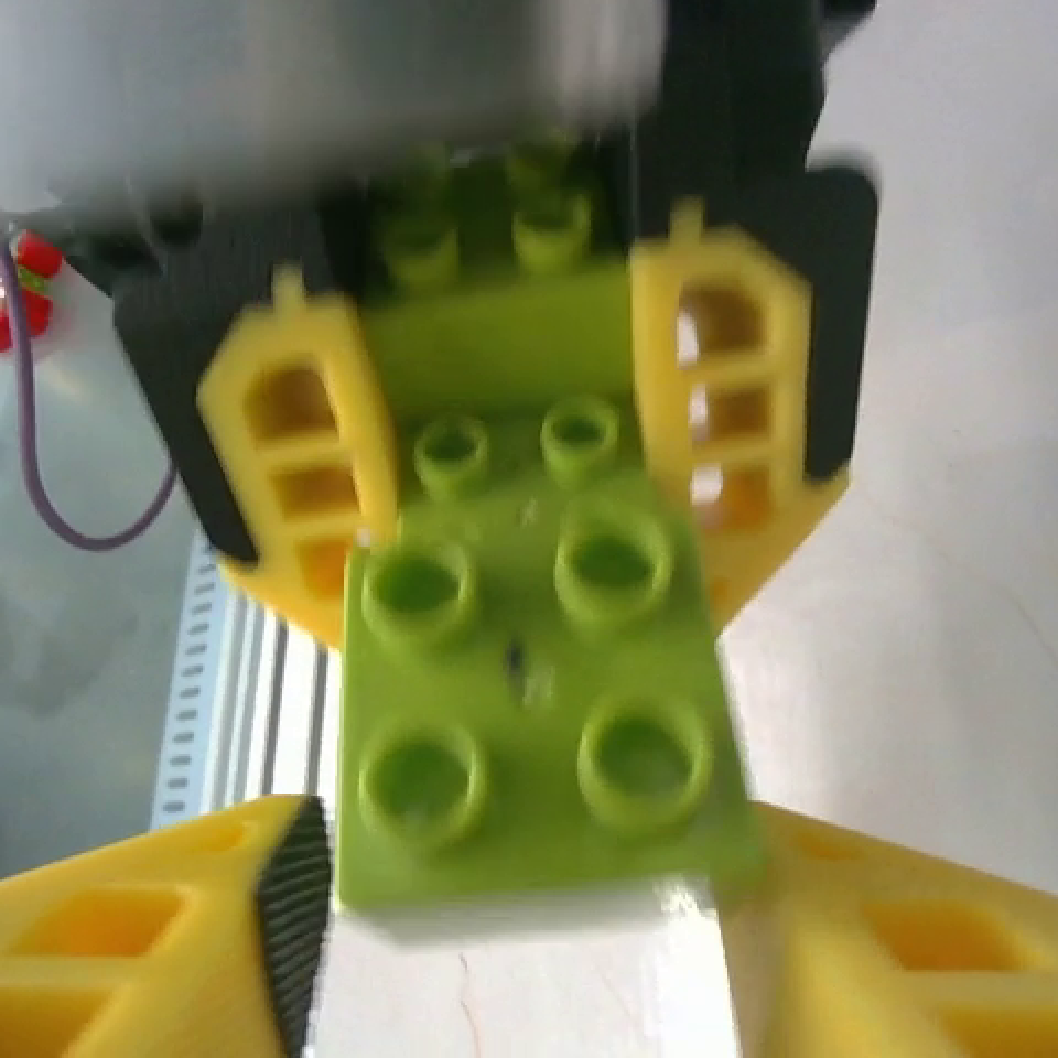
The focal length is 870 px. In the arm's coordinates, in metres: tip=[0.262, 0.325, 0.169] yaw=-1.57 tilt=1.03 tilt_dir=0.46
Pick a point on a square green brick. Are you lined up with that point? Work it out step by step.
Square green brick: at (534, 706)
Spot straight below the gripper: (519, 838)
Gap right in the picture ≈ 0.013 m
Gap up in the picture ≈ 0.010 m
Picture right, in the arm's axes = (cos(yaw), sin(yaw)) = (cos(-1.57), sin(-1.57)) = (0.001, -1.000)
Picture up, in the arm's axes = (-sin(yaw), cos(yaw)) = (1.000, 0.001)
Move = gap right × picture right + gap up × picture up = 0.013 × (0.001, -1.000) + 0.010 × (1.000, 0.001) = (0.010, -0.013) m
Target = tip + move = (0.262, 0.325) + (0.010, -0.013) = (0.272, 0.312) m
Distance to move = √(0.010² + (-0.013)²) = 0.016 m
Lined up (within 0.02 m)? 0.016 < 0.02, so yes
